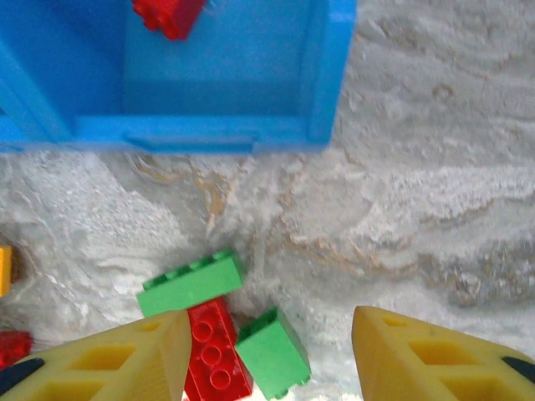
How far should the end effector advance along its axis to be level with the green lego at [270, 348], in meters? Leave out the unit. 0.069
